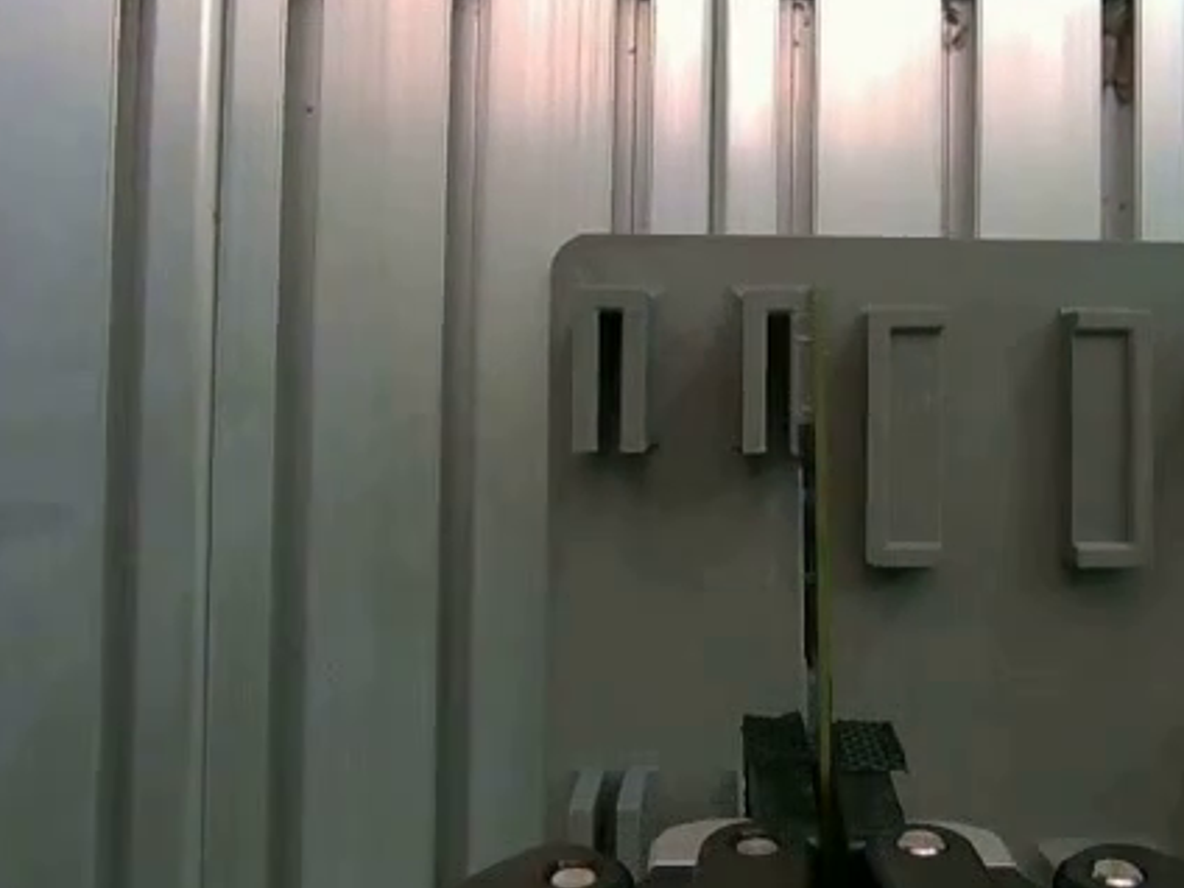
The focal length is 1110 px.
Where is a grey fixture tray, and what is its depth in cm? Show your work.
Location: (1123, 506)
Opposite edges: (1019, 842), (1029, 244)
Apparent size = sqrt((1029 - 1019)^2 + (842 - 244)^2) = 598 px
Real size ≈ 13.9 cm
Depth = focal length * real size / apparent size = 1110 * 13.9 / 598 = 25.8 cm
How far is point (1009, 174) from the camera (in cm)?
26.8
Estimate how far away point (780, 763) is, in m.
0.140
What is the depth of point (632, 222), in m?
0.270
